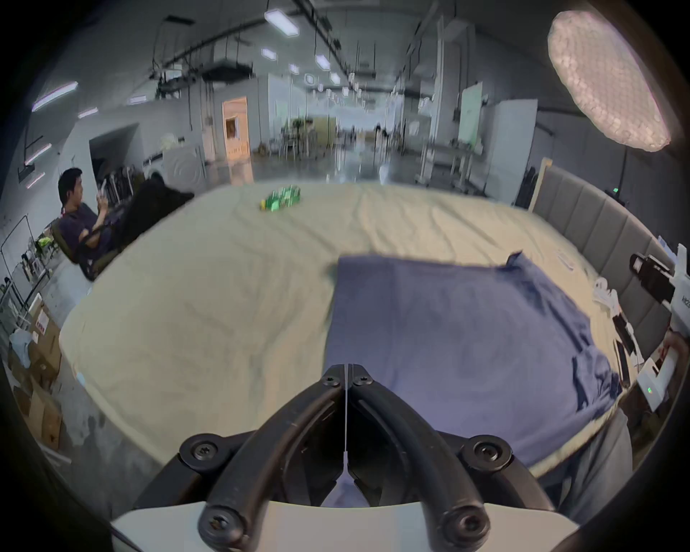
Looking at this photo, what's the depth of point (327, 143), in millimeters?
5686 mm.
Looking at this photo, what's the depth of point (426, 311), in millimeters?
317 mm.
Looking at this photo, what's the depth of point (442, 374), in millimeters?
234 mm.
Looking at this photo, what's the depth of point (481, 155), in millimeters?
2836 mm.
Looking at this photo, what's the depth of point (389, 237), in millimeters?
505 mm.
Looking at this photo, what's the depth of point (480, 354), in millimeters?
253 mm.
